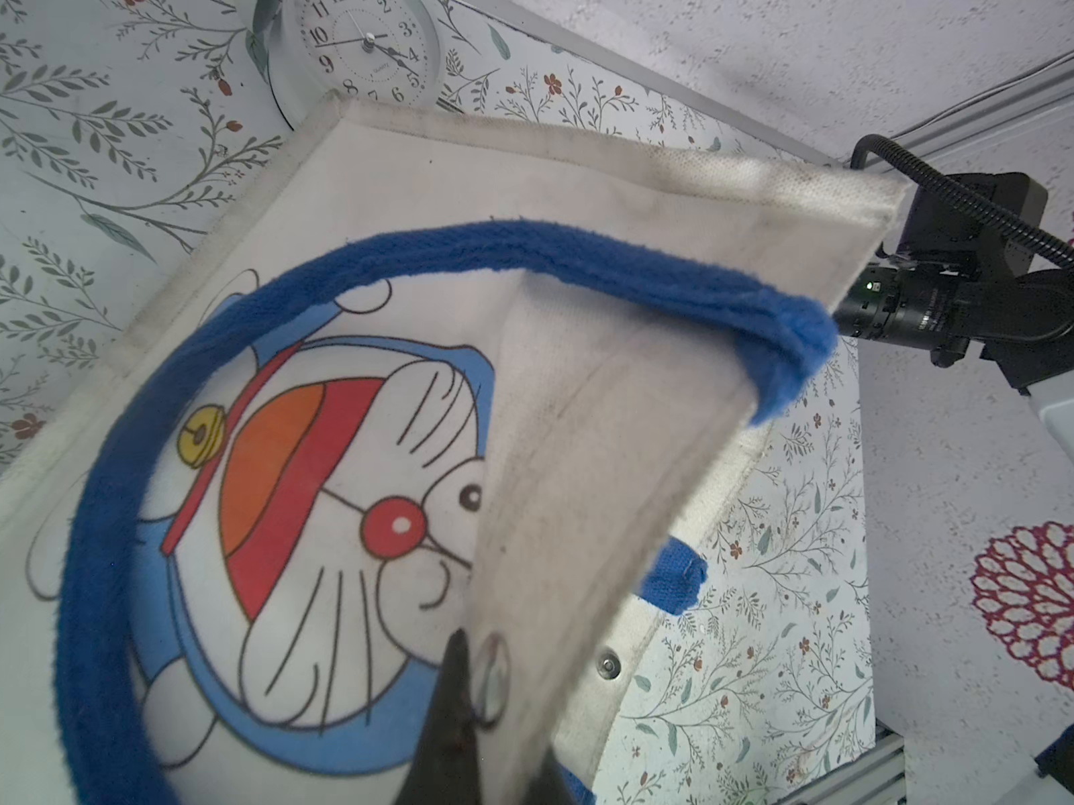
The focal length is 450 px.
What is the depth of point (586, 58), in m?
0.434
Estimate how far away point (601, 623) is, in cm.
7.3
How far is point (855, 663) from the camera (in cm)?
56.5
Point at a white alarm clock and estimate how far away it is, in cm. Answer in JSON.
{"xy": [360, 48], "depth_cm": 28.9}
